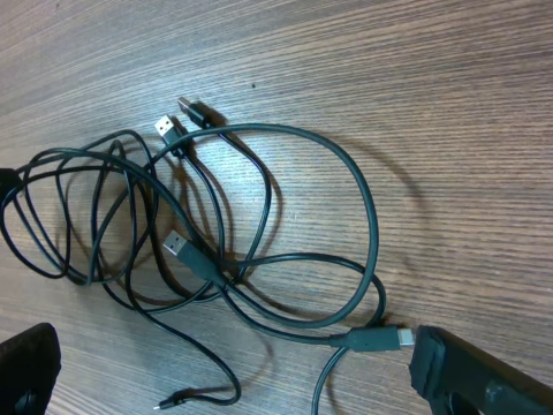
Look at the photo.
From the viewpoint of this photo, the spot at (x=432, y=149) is 19.0 cm away.
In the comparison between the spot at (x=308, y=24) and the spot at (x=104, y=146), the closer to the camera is the spot at (x=308, y=24).
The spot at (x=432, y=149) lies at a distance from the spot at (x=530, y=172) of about 4.1 cm.
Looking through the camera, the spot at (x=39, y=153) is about 32.3 cm away.
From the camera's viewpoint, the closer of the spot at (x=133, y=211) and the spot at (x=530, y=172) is the spot at (x=530, y=172).
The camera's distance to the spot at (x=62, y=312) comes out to 31.9 cm.
